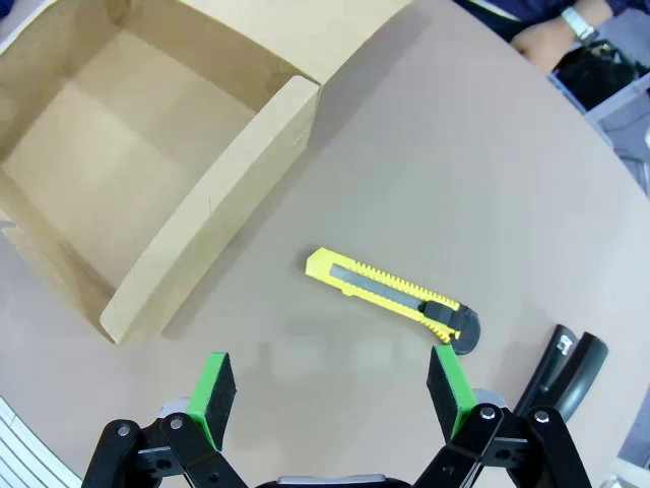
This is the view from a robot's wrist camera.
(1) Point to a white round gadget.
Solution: I don't see a white round gadget.
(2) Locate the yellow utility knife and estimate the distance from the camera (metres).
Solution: (391, 295), 0.268 meters
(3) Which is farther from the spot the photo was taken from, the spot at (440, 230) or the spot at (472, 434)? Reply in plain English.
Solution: The spot at (440, 230) is more distant.
